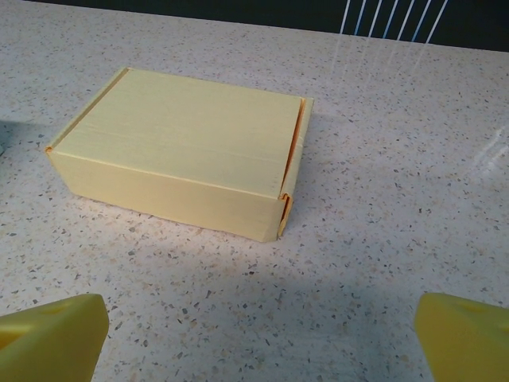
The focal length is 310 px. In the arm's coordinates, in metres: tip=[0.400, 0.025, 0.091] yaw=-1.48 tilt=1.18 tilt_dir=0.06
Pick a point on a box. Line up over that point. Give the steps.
Box: at (186, 150)
Where the gripper would land: (249, 371)
Offset right in the image ≈ -0.041 m
Offset up in the image ≈ 0.110 m
Image right, in the arm's axes = (cos(yaw), sin(yaw)) = (cos(-1.48), sin(-1.48)) = (0.091, -0.996)
Image up, in the arm's axes = (-sin(yaw), cos(yaw)) = (0.996, 0.091)
Move = offset right · image right + offset up · image up = -0.041 · (0.091, -0.996) + 0.110 · (0.996, 0.091) = (0.106, 0.051) m
New position = tip + move = (0.400, 0.025) + (0.106, 0.051) = (0.506, 0.076) m
Distance to move = √(0.106² + 0.051²) = 0.118 m
Lined up already (within 0.02 m)? 0.118 ≥ 0.02, so no
